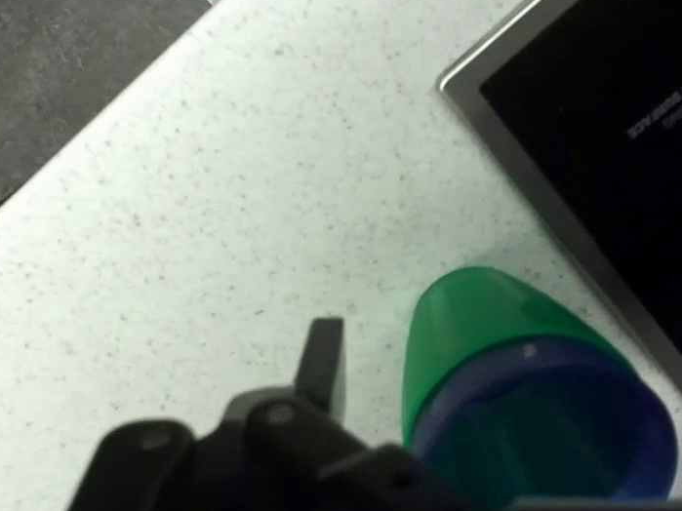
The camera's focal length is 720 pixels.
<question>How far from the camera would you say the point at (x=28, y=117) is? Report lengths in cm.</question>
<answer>115.1 centimetres</answer>
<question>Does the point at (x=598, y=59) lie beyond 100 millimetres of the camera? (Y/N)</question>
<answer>Y</answer>
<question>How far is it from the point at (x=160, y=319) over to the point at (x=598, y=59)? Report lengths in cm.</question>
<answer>18.8 centimetres</answer>
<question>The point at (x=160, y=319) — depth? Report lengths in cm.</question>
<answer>28.1 centimetres</answer>
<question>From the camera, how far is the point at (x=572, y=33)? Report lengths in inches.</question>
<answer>9.5 inches</answer>
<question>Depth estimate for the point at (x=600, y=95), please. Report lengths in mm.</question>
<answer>251 millimetres</answer>
